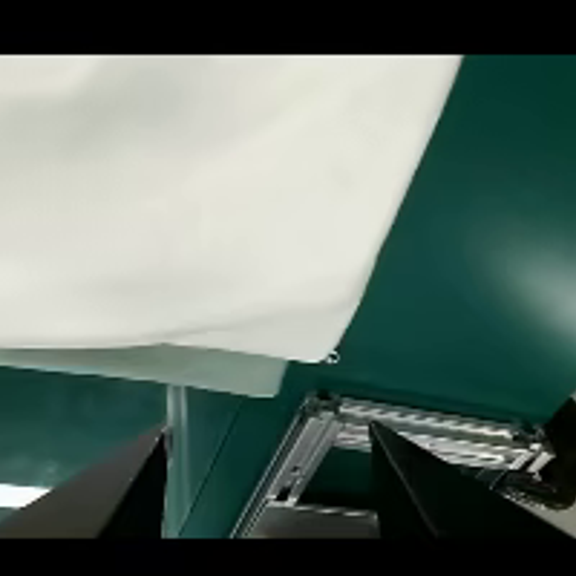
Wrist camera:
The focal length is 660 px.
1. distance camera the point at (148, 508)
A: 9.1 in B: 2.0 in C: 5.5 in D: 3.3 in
C
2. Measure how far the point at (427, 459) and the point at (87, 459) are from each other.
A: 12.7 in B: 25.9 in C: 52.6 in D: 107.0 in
A
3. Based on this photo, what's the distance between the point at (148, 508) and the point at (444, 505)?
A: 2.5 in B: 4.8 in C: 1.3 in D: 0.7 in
A
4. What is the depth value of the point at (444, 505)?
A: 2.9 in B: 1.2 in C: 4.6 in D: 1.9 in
C
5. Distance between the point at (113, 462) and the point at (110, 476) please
0.3 in.
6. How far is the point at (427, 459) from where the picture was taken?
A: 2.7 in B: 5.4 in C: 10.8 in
B
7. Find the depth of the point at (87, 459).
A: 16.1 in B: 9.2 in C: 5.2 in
A
